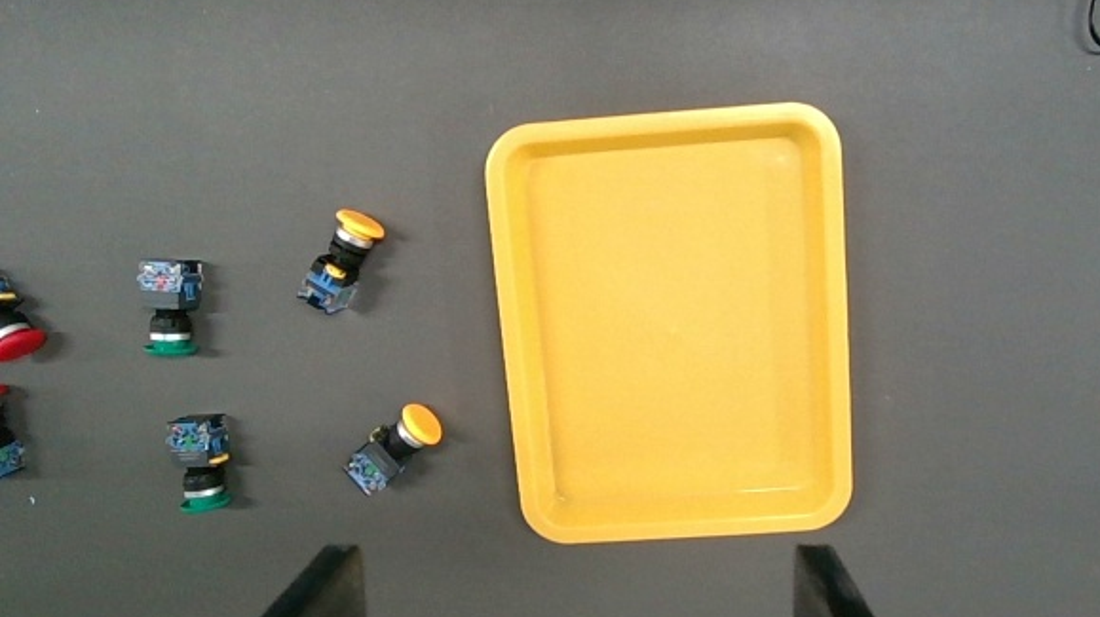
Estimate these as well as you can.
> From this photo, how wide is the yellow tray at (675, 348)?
268 mm
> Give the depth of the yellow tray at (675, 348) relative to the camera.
598 mm
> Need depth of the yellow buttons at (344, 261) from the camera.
575 mm
